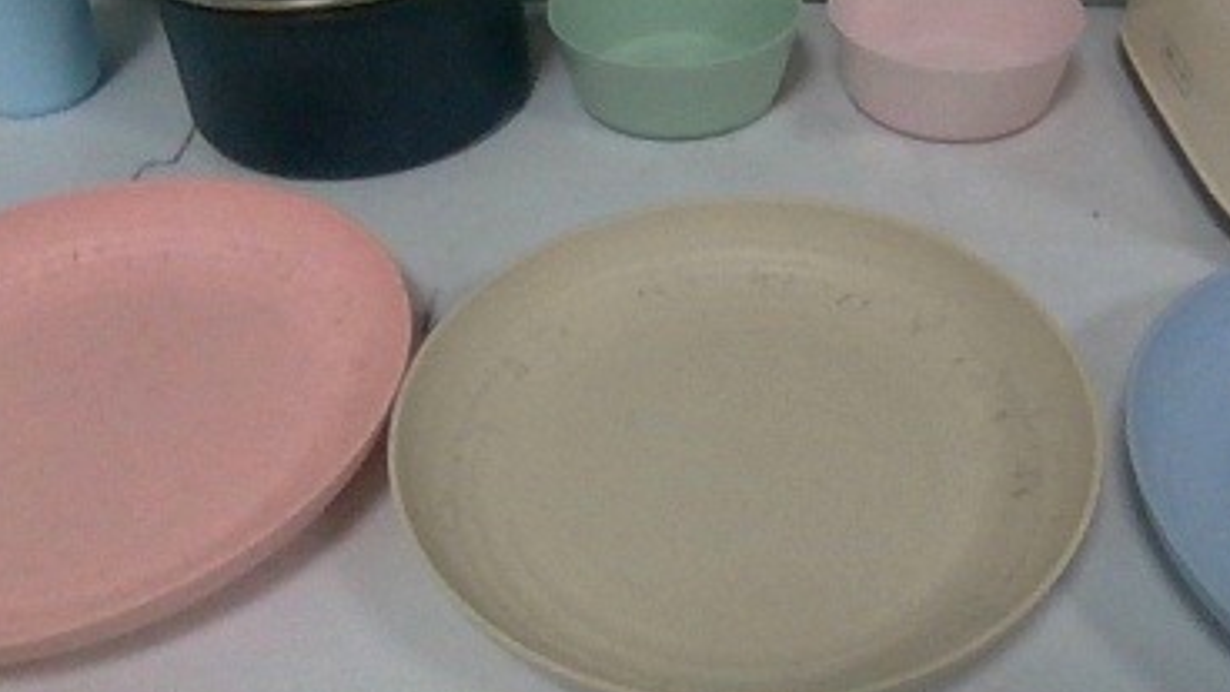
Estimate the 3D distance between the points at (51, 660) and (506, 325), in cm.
17.1
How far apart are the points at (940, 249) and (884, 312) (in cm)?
3.3
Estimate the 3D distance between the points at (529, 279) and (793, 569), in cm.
15.5
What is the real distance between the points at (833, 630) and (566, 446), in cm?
11.4
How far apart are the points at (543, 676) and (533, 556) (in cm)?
4.1
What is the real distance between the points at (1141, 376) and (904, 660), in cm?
13.7
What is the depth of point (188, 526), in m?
0.41
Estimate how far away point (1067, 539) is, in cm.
38.1
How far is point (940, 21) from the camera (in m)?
0.67
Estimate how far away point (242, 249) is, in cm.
51.1
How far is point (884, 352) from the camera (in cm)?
47.7
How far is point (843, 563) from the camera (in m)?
0.40
